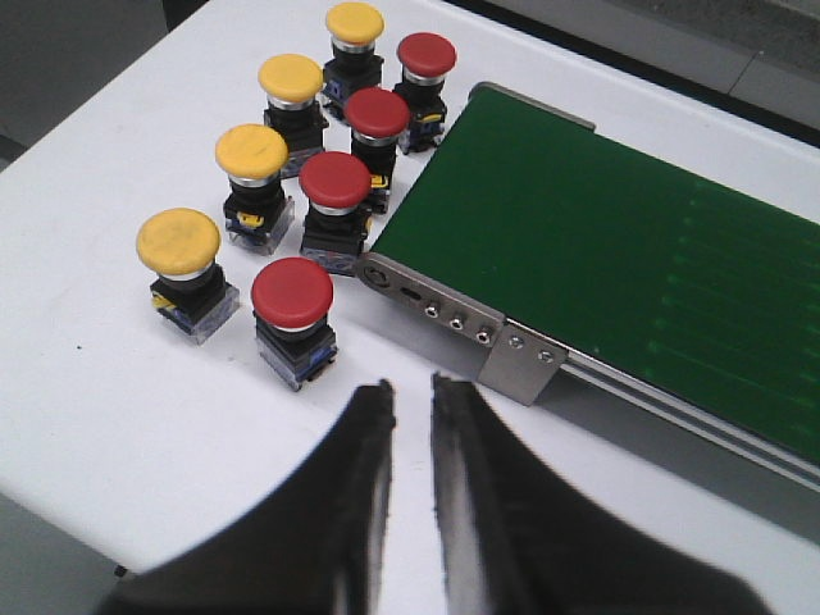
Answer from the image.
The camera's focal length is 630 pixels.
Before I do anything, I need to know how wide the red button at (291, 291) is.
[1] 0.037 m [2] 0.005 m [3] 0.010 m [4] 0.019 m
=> 1
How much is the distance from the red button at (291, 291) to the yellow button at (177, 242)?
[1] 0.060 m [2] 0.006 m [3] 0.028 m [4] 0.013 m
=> 1
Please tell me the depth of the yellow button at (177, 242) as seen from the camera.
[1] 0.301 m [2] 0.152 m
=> 1
